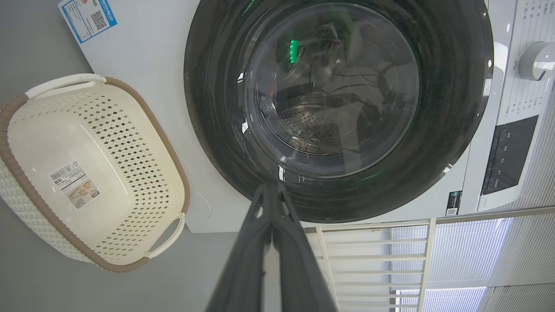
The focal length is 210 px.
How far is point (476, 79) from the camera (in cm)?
26.1
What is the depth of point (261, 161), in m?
0.407
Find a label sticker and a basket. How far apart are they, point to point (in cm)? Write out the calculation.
Label sticker: at (74, 183), depth ~ 36.9 cm
Basket: at (95, 185), depth ~ 40.3 cm
Gap in the image plane ~ 1.5 cm
Depth gap = 40.3 - 36.9 = 3.4 cm
Total distance = sqrt(gap in the image plane**2 + depth gap**2) = sqrt(1.5**2 + 3.4**2) = 3.7 cm
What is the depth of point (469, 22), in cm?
24.0
